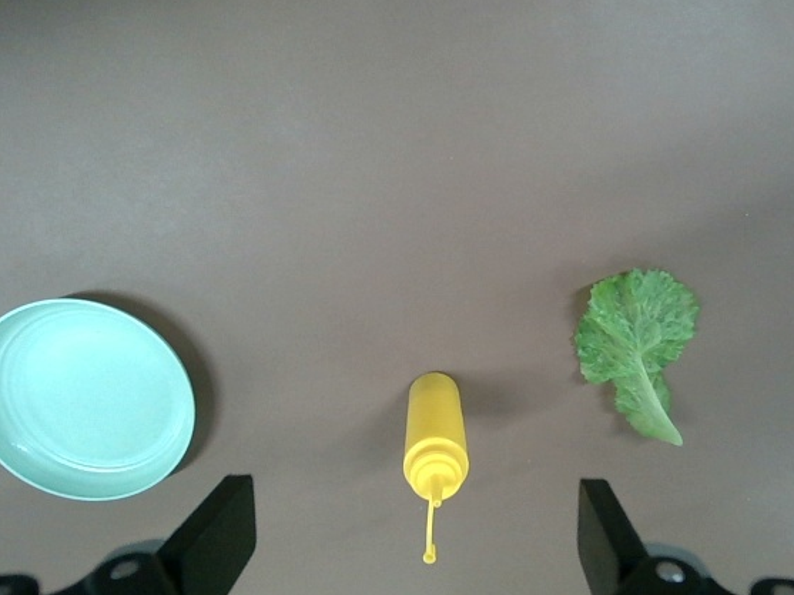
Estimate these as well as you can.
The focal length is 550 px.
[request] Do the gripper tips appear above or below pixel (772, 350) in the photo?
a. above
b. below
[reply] b. below
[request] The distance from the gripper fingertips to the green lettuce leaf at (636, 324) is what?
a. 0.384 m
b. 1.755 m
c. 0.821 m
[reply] a. 0.384 m
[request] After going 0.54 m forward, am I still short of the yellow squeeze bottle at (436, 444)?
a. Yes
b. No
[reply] b. No
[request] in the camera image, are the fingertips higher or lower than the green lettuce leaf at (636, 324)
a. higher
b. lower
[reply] b. lower
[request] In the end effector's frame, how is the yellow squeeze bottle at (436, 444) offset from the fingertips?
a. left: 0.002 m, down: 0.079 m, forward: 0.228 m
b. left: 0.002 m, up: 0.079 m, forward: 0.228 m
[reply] a. left: 0.002 m, down: 0.079 m, forward: 0.228 m
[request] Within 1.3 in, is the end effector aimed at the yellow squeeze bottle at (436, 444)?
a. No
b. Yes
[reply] a. No
